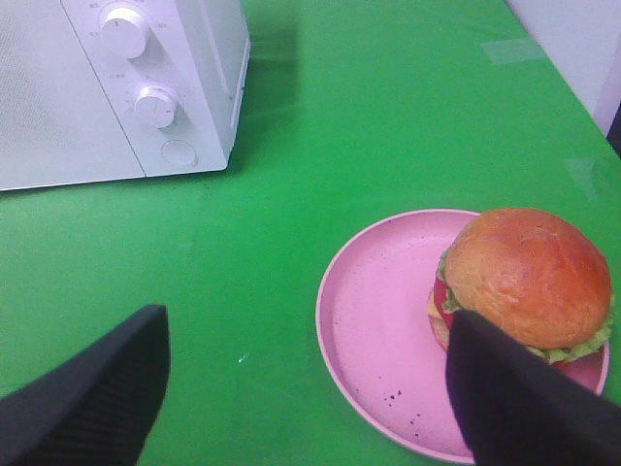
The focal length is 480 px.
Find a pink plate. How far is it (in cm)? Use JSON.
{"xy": [374, 321], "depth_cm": 40.3}
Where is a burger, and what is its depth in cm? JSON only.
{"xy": [529, 277], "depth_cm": 29.5}
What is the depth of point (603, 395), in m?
0.35
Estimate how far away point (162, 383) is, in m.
0.11
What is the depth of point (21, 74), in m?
0.44
